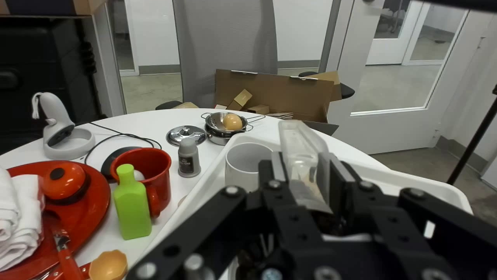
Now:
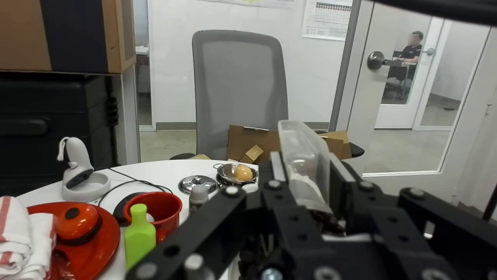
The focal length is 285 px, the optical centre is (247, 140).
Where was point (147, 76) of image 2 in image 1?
[123, 14]
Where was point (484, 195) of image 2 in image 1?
[468, 130]
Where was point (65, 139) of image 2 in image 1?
[37, 95]
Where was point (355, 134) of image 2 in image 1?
[345, 73]
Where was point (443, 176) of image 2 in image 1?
[428, 112]
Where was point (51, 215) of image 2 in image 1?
[35, 176]
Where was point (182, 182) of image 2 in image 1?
[170, 133]
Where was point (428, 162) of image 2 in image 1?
[416, 98]
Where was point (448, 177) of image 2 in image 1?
[434, 113]
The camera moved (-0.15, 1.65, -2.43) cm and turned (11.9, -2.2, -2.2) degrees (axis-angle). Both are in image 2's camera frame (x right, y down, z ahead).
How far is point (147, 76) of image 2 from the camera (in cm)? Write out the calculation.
Same point in image 1: (123, 14)
Lens distortion: small
With the camera's turn undone = (123, 14) rotated by (-11.9, 2.2, 2.2) degrees = (147, 77)
Disparity in y = 77 - 76 = 1 px, too small to triangulate
Depth ≈ 275.0 cm
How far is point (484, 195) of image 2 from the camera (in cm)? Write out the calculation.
Same point in image 1: (468, 130)
Lens distortion: small
With the camera's turn undone = (468, 130) rotated by (-11.9, 2.2, 2.2) degrees = (489, 200)
Disparity in x = 489 - 484 = 5 px, too small to triangulate
Depth ≈ 220.2 cm
